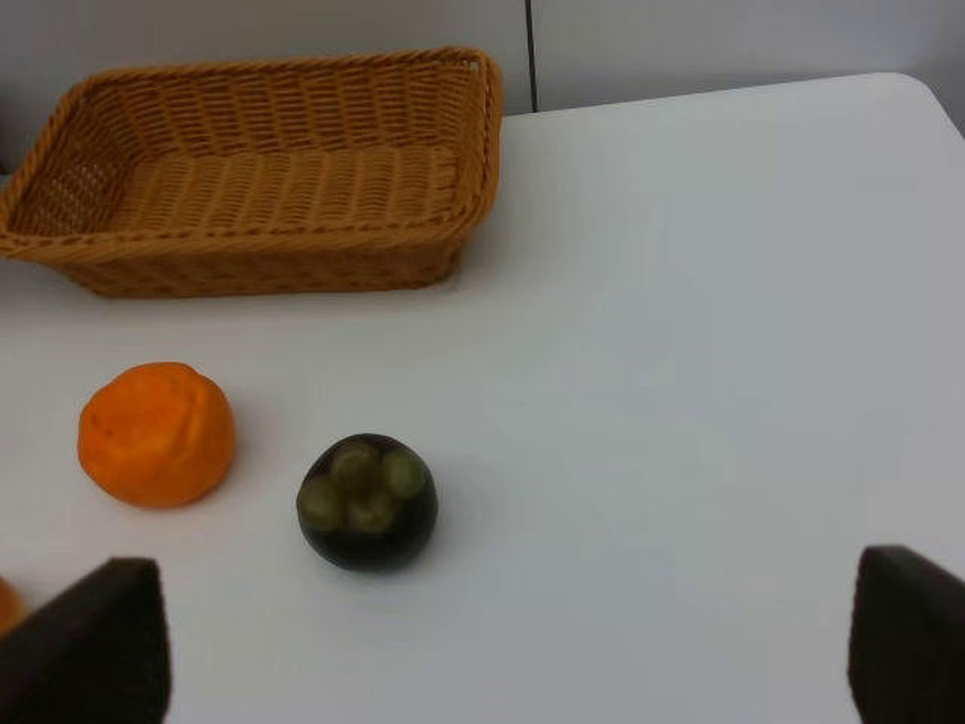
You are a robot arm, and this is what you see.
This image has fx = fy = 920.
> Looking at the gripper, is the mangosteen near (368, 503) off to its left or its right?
Left
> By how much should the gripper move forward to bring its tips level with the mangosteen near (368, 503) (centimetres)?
Approximately 23.6 centimeters
